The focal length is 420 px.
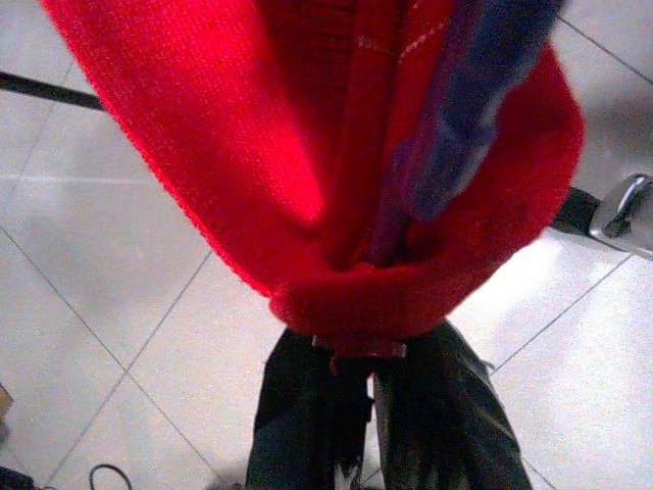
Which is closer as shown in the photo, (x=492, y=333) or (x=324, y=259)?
(x=324, y=259)

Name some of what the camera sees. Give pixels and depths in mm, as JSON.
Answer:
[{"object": "red shirt", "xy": [337, 183], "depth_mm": 88}]

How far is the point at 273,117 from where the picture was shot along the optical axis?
9.1cm

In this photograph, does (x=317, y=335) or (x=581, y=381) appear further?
(x=581, y=381)

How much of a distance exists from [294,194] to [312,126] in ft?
0.05

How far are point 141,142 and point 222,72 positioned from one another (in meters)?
0.02

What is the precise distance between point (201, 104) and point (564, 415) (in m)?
0.72

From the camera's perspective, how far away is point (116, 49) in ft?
0.26

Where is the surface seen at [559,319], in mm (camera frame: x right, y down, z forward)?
(339, 110, 613)

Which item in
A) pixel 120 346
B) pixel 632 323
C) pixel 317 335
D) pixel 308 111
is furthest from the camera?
pixel 120 346

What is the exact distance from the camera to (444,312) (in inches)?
2.53

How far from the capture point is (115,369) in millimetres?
1026

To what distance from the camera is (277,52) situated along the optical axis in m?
0.09

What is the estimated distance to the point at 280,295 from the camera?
67mm

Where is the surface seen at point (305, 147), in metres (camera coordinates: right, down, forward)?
(-0.005, -0.021, 0.092)

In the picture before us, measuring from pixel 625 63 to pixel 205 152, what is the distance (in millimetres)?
700

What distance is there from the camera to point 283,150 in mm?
91

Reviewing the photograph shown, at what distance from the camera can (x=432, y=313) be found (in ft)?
0.21
